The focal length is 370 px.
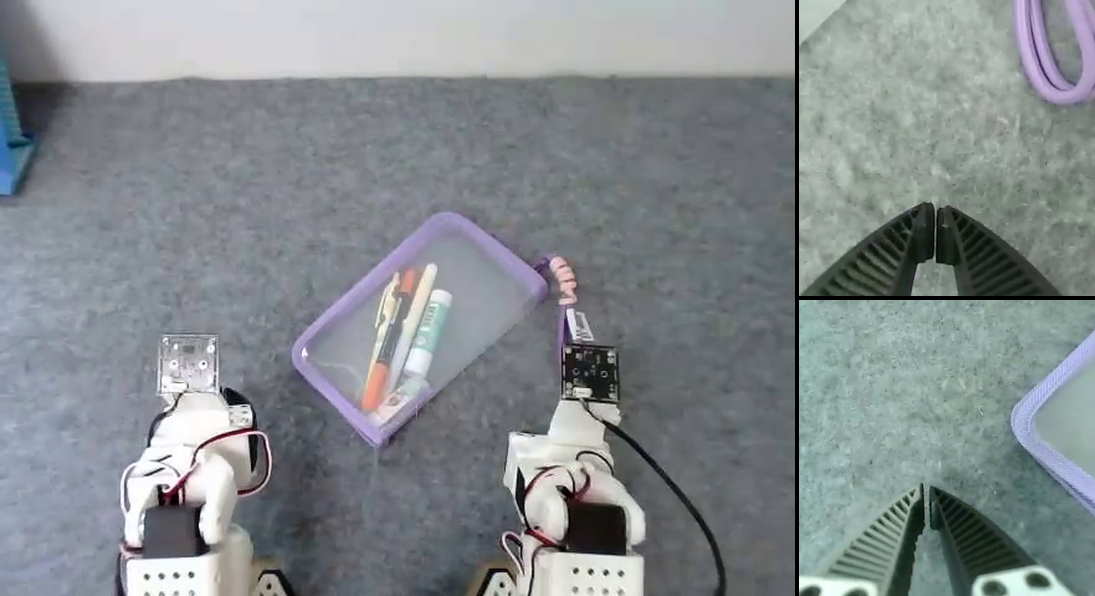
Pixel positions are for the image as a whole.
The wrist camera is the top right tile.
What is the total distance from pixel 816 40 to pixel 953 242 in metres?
0.094

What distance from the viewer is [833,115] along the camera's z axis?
0.465 ft

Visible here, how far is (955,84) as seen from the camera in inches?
5.47

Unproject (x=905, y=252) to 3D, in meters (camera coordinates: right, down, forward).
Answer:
(-0.011, 0.029, 0.103)

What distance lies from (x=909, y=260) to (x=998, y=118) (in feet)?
0.199

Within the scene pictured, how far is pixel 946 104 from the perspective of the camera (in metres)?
0.138

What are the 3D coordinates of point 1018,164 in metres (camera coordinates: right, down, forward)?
(0.026, 0.006, 0.133)

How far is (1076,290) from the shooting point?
12.7 cm

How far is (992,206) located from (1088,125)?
0.046m

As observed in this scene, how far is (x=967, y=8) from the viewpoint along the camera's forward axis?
0.467 feet

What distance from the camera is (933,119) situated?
0.138 metres

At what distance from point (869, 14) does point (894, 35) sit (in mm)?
13

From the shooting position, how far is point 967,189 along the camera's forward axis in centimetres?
13.4

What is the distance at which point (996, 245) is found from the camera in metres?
0.105

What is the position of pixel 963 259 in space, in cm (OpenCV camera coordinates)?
(0.5, 3.0, 10.0)

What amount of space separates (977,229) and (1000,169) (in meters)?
0.030

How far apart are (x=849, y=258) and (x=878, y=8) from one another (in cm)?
9.5

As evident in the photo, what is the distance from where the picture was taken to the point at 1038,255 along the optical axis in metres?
0.129
